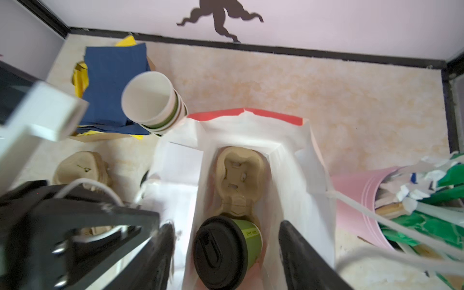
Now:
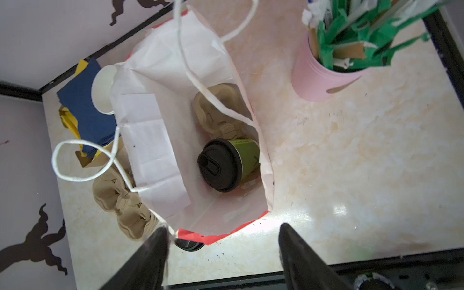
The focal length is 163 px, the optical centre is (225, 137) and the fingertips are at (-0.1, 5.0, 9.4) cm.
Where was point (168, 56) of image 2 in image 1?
[236, 122]
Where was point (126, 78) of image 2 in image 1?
[184, 125]
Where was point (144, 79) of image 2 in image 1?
[200, 129]
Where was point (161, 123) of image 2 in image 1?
[193, 192]
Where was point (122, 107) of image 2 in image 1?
[163, 158]
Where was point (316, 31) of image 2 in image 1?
[407, 213]
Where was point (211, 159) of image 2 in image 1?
[214, 242]
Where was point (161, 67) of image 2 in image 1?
[221, 124]
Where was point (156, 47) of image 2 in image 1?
[235, 117]
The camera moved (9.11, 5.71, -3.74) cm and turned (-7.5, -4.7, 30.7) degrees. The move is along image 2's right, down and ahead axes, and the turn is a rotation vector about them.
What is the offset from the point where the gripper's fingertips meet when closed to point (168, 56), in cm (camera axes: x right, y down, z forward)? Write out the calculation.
In image 1: (236, 122)
Lens distortion: small
Without the rotation = (236, 122) rotated by (7.5, 4.7, -30.7) degrees = (234, 94)
Shift in x = 234 - 168 = 66 px
Pixels from centre = 234 - 225 = 9 px
Depth = (focal length · move right - pixels from centre · move ahead) / shift = (163 · 9.11 - 9 · (-3.74)) / 66 = (1484.93 - (-33.66)) / 66 = 1518.59 / 66 = 23.0 cm
Right of the camera ≈ -8.0 cm
Down from the camera ≈ -10.7 cm
Offset = (right, down, depth) - fingertips = (-8.0, -10.7, 23.0) - (-0.1, 5.0, 9.4) = (-7.9, -15.7, 13.6) cm
If I closed now, would that point be between the fingertips? no
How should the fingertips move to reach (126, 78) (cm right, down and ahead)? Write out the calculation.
In image 1: (184, 125)
Lens distortion: small
Without the rotation = (184, 125) rotated by (7.5, 4.7, -30.7) degrees = (191, 124)
Shift in x = 191 - 126 = 65 px
Pixels from centre = 191 - 225 = -34 px
Depth = (focal length · move right - pixels from centre · move ahead) / shift = (163 · 9.11 - (-34) · (-3.74)) / 65 = (1484.93 - 127.16) / 65 = 1357.77 / 65 = 20.9 cm
Right of the camera ≈ -12.8 cm
Down from the camera ≈ -7.0 cm
Offset = (right, down, depth) - fingertips = (-12.8, -7.0, 20.9) - (-0.1, 5.0, 9.4) = (-12.7, -12.0, 11.5) cm
If I closed now, would that point be between the fingertips? no
